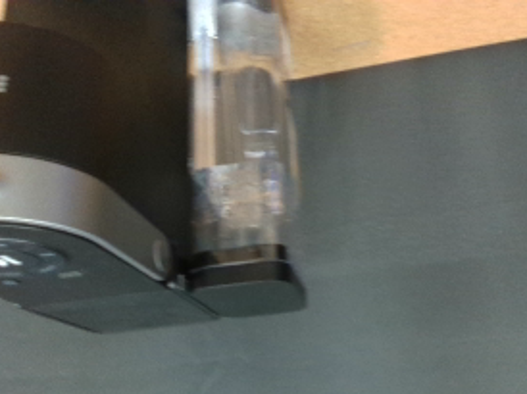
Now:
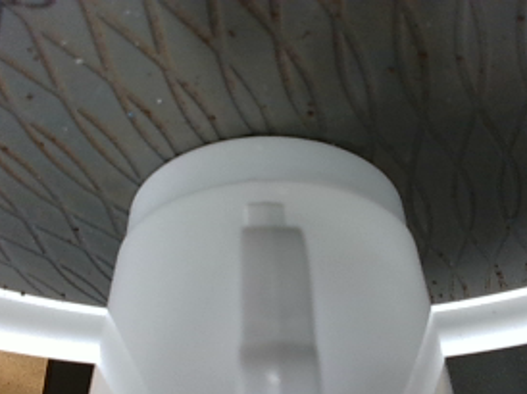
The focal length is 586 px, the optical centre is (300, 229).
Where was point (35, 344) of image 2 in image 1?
out of view
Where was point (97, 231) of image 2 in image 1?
out of view
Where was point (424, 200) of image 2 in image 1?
out of view
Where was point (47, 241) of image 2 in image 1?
out of view
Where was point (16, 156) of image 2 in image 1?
out of view
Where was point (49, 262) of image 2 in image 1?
out of view
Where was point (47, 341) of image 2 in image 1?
out of view
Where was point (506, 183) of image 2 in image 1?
out of view
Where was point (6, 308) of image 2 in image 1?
out of view
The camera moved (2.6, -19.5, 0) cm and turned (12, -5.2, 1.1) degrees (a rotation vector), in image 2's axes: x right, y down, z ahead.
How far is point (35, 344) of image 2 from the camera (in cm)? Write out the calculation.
Same point in image 1: out of view, so can't triangulate
Depth ≈ 16.3 cm
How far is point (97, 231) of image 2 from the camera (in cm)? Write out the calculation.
Same point in image 1: out of view, so can't triangulate
Depth ≈ 13.9 cm
